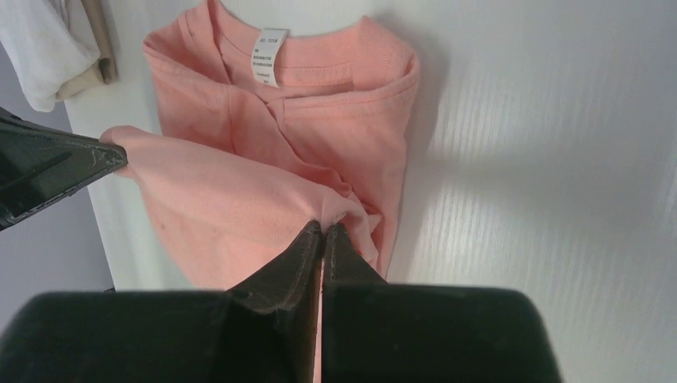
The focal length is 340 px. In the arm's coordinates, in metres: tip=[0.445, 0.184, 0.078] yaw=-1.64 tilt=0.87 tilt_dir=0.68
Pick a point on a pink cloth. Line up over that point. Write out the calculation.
Pink cloth: at (322, 175)
Where the gripper would land: (383, 202)
Offset right in the picture ≈ -0.038 m
Offset up in the picture ≈ 0.010 m
Picture right, in the arm's axes = (cos(yaw), sin(yaw)) = (cos(-1.64), sin(-1.64)) = (-0.069, -0.998)
Picture up, in the arm's axes = (-sin(yaw), cos(yaw)) = (0.998, -0.069)
Move = offset right · picture right + offset up · picture up = -0.038 · (-0.069, -0.998) + 0.010 · (0.998, -0.069) = (0.013, 0.037) m
New position = tip + move = (0.445, 0.184) + (0.013, 0.037) = (0.458, 0.221) m
Distance to move = √(0.013² + 0.037²) = 0.039 m
Lined up already (within 0.02 m)? 0.039 ≥ 0.02, so no
